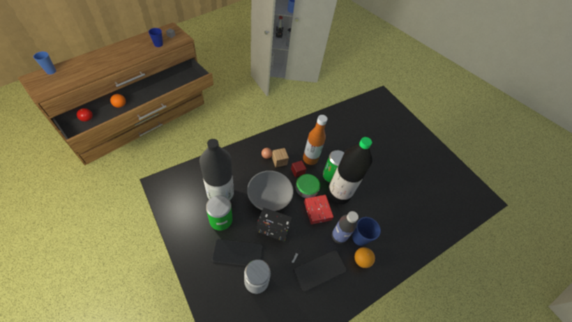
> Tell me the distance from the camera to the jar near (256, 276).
Around 81.0 centimetres.
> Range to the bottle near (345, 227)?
Around 90.8 centimetres.
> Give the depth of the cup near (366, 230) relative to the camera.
Around 101.5 centimetres.
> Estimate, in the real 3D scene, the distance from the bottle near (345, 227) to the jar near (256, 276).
Around 29.4 centimetres.
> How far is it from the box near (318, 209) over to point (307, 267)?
Around 19.3 centimetres.
